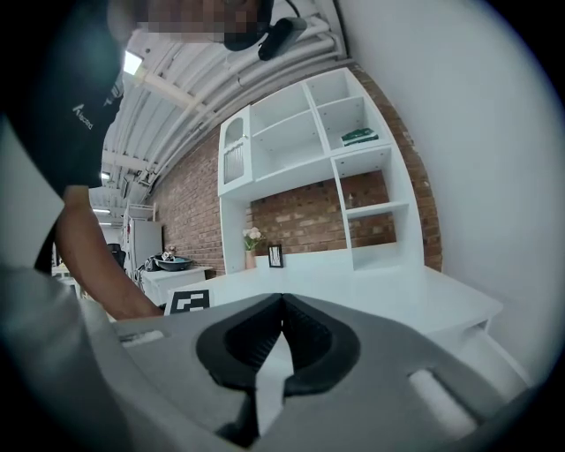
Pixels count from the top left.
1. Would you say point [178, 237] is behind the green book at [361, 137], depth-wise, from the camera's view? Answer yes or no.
Yes.
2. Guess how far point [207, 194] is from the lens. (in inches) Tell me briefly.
The depth of point [207, 194] is 56.7 in.
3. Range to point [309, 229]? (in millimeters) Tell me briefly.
The distance between the lens and point [309, 229] is 908 mm.
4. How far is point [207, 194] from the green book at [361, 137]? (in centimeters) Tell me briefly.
Straight-line distance, point [207, 194] to the green book at [361, 137]: 157.1 cm.
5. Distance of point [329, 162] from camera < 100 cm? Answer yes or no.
Yes.
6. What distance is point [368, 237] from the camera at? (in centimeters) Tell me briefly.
Relative to the camera, point [368, 237] sits at a depth of 74.0 cm.
